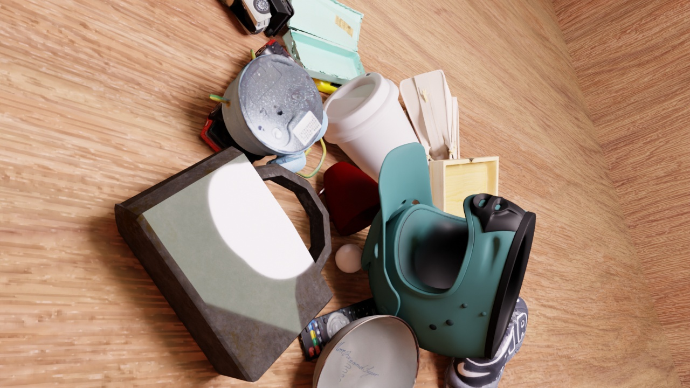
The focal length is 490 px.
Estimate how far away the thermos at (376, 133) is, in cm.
78.2
